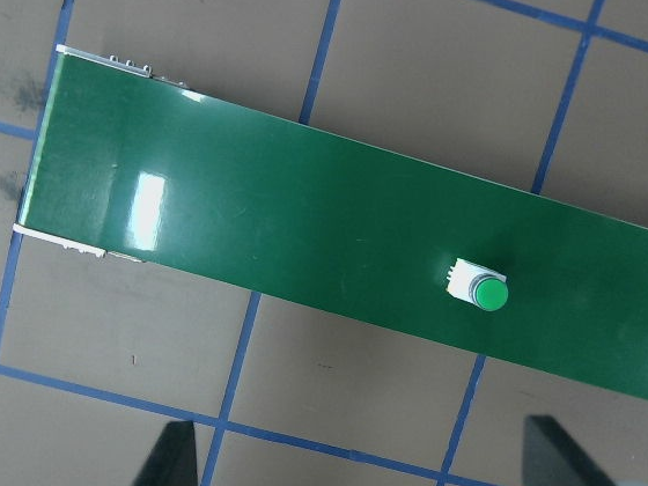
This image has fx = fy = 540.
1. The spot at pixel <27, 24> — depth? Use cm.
49.8 cm.
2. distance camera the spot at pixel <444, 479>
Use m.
0.575 m.
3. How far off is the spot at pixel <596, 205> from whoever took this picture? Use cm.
54.3 cm.
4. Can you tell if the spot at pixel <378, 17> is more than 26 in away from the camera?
No.
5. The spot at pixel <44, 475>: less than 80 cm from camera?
Yes.
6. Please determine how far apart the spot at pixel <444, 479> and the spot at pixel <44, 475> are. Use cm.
42.1 cm.
